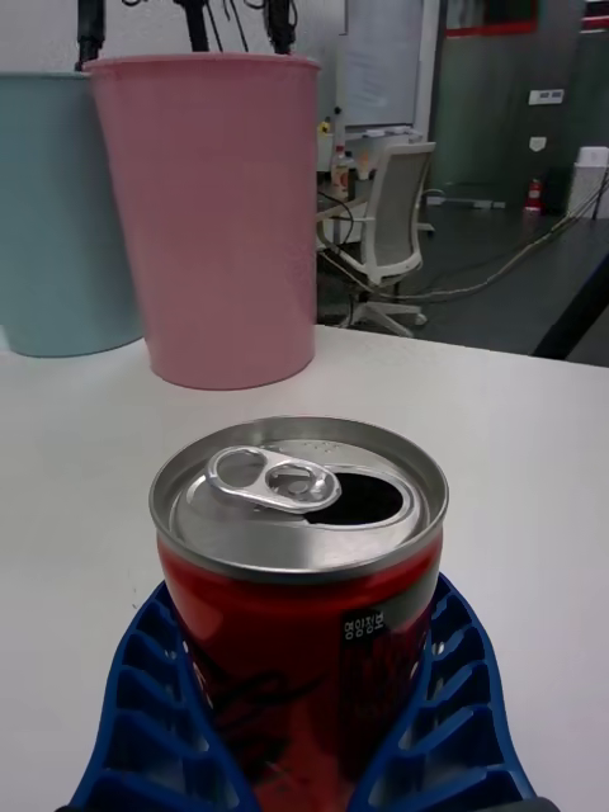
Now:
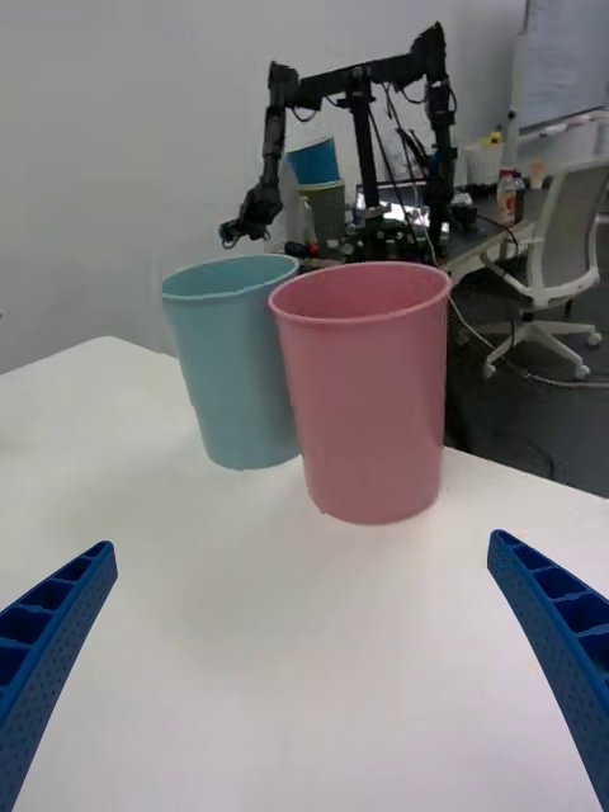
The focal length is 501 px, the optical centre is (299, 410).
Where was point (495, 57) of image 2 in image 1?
[320, 57]
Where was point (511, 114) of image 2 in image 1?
[337, 110]
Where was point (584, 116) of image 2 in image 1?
[397, 128]
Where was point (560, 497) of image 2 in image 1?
[443, 352]
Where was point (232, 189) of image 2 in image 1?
hidden
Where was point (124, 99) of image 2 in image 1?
out of view
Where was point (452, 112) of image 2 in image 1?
[292, 26]
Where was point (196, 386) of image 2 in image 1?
out of view
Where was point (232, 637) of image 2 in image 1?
[47, 518]
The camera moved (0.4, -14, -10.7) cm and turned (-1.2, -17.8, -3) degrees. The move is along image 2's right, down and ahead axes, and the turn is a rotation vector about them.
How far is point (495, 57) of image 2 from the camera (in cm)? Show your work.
In image 1: (320, 57)
Lens distortion: too large to triangulate
Depth by eye ≈ 307.8 cm
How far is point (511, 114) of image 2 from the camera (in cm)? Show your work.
In image 1: (337, 110)
Lens distortion: small
Corrected for the turn = (337, 110) rotated by (1.2, 17.8, 3) degrees = (523, 77)
Shift in y = 77 - 114 = -37 px
Pixels from centre = 77 - 410 = -333 px
Depth = (focal length · move down - pixels from centre · move ahead) / shift = (501 · (-14) - (-333) · (-10.7)) / (-37) = (-7014 - 3563.1) / (-37) = -10577.1 / (-37) = 285.9 cm
